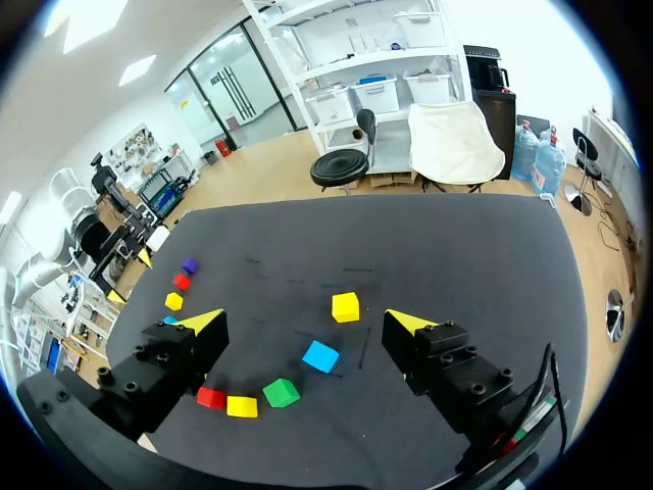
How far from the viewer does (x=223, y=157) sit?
14.245ft

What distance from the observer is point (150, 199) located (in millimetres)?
3301

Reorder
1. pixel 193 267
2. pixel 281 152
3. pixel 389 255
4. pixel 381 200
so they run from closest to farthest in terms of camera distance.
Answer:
pixel 389 255 < pixel 381 200 < pixel 193 267 < pixel 281 152

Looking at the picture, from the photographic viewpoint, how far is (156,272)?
58.2cm

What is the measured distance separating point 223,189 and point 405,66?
2775mm

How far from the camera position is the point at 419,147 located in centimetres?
100.5

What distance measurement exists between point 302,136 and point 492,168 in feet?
9.793

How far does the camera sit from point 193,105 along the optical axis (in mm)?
3609

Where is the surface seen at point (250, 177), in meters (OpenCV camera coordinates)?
(-0.867, -0.845, 2.841)

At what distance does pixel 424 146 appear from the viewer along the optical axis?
3.310 ft

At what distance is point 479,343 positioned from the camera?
177 mm

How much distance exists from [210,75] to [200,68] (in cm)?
33.9

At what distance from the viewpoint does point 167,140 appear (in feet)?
12.224

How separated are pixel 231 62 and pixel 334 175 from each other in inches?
144.99

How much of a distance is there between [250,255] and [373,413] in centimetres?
37.4

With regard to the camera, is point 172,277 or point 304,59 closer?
point 172,277

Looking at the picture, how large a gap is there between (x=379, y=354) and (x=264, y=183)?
2.524 meters

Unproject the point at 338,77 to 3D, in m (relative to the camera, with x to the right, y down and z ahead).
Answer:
(0.215, -1.358, 1.445)

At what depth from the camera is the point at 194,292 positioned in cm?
43.8

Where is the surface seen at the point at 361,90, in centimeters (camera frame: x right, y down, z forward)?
(30.9, -93.3, 110.9)

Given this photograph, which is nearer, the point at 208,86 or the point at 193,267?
the point at 193,267

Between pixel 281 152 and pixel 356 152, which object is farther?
pixel 281 152

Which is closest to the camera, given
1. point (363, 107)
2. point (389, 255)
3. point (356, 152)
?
point (389, 255)
